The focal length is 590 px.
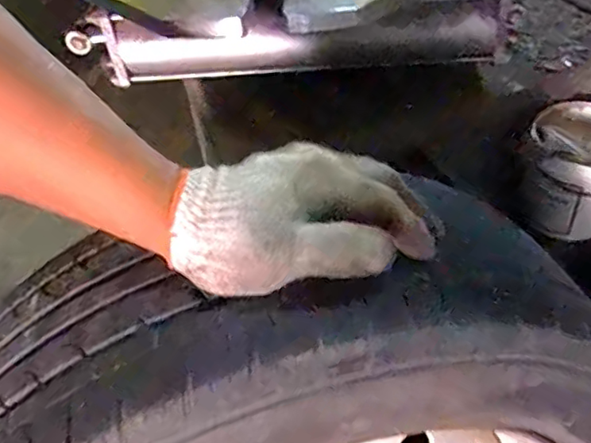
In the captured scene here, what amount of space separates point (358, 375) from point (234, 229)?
0.324ft

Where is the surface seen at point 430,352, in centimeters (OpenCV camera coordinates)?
(7.3, 7.1, 31.5)

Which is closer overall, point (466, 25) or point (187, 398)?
point (187, 398)

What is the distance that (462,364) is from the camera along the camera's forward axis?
321mm

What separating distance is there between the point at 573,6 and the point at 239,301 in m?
0.72

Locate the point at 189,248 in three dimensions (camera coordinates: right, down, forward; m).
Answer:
(-0.054, 0.014, 0.309)

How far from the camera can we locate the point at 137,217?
1.023ft

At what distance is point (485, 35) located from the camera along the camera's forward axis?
565 millimetres

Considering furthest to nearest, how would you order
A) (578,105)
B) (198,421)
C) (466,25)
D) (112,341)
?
1. (578,105)
2. (466,25)
3. (112,341)
4. (198,421)

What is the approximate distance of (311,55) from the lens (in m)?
0.59

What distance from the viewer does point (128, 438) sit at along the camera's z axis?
298mm

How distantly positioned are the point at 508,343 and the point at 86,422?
9.19 inches

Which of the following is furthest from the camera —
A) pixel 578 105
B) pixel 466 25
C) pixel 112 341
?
pixel 578 105

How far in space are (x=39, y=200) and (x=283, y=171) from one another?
130mm

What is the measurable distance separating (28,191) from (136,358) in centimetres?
10.3

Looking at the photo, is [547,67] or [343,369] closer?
[343,369]

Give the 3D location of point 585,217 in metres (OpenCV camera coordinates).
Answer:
(0.326, -0.005, 0.639)

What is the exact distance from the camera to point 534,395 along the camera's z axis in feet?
1.18

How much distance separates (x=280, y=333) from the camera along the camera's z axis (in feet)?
1.01

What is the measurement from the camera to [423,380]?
0.31m

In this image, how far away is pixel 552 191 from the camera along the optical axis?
2.072ft

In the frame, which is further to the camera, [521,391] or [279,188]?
[521,391]

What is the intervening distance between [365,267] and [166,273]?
12.6cm
